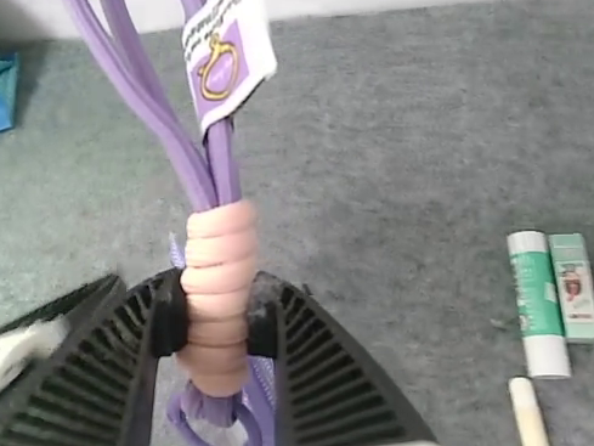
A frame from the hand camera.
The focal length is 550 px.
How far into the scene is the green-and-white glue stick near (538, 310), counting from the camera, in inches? The camera is 11.7 in from the green-and-white glue stick near (538, 310).
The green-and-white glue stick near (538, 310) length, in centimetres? 7.9 cm end to end.
